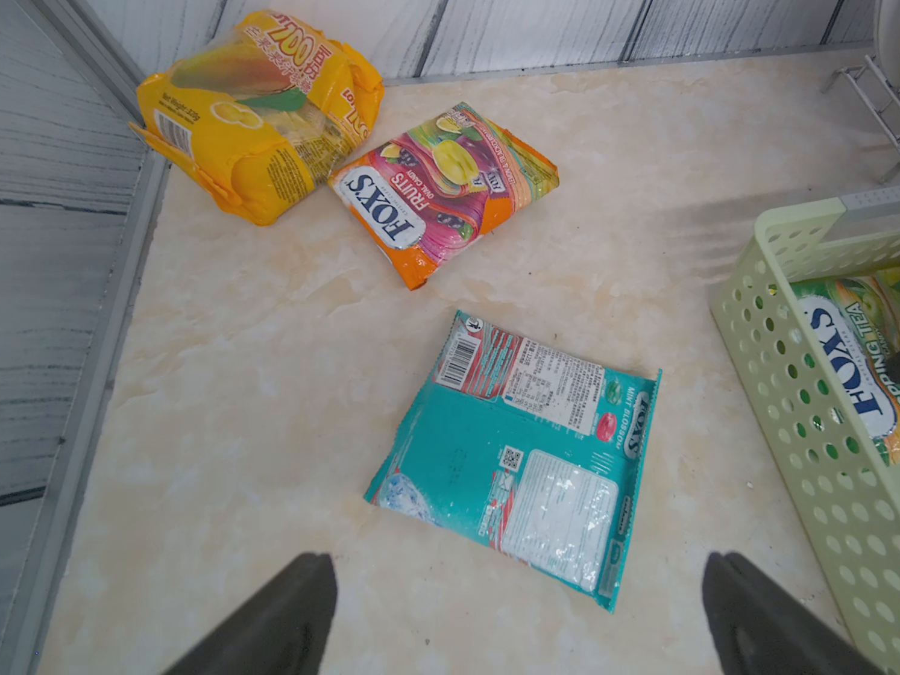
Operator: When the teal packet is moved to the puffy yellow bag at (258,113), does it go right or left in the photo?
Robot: Left
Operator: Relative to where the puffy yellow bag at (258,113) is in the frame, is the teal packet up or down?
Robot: Down
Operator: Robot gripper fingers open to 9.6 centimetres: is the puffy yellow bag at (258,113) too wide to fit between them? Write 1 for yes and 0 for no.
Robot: 1
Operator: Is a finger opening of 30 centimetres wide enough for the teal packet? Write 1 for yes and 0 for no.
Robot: 1
